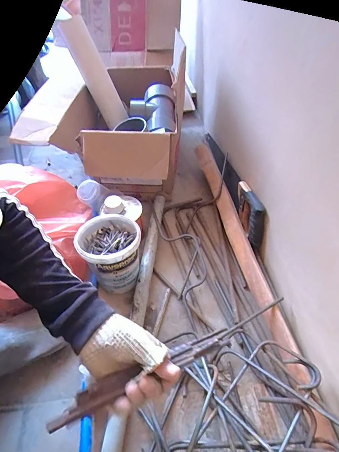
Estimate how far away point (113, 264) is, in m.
0.524
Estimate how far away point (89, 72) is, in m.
0.792
